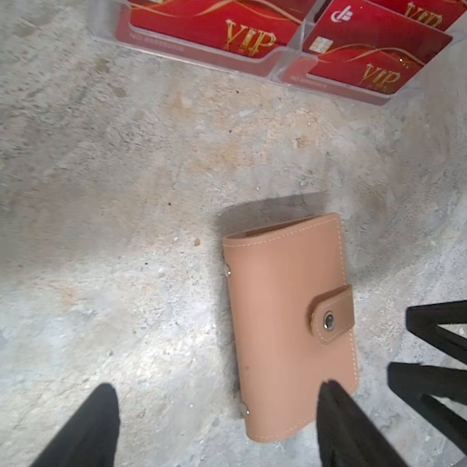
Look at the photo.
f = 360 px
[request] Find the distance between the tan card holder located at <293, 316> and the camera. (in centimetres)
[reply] Looks like 19.3 centimetres.
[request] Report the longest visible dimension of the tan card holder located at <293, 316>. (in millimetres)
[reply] around 108 millimetres
